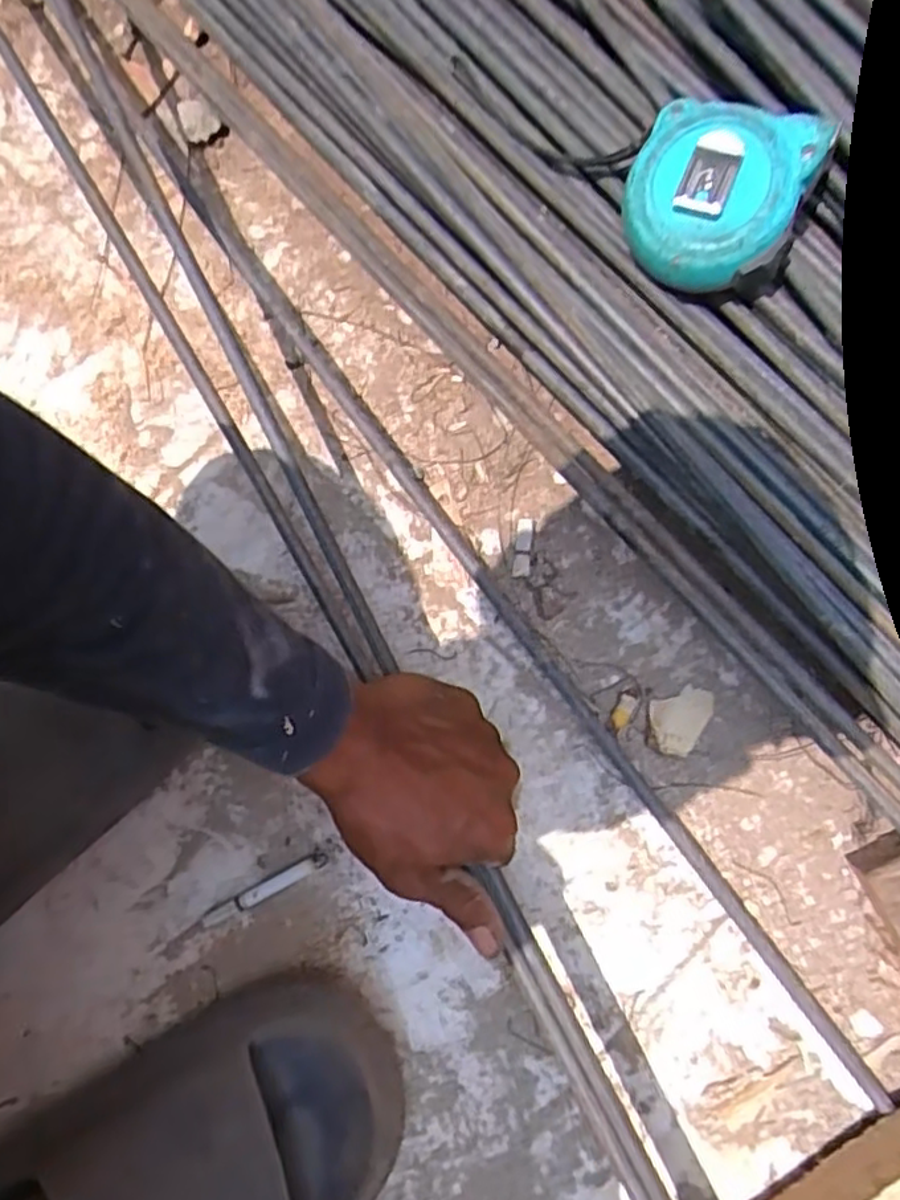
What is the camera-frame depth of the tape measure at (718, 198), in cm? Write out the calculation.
Edges: (629, 170), (828, 170)
Actual span parallel to the image plane ~ 9.2 cm
Span in pixels = 828 - 629 = 199 px
Focal length ~ 790 px
Distance from the camera = focal length * actual span / span in pixels = 790 * 9.2 / 199 = 36.5 cm
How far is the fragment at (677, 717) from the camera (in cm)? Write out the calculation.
Edges: (685, 687), (685, 758)
Actual span parallel to the image plane ~ 3.9 cm
Span in pixels = 758 - 687 = 71 px
Distance from the camera = focal length * actual span / span in pixels = 790 * 3.9 / 71 = 43.4 cm
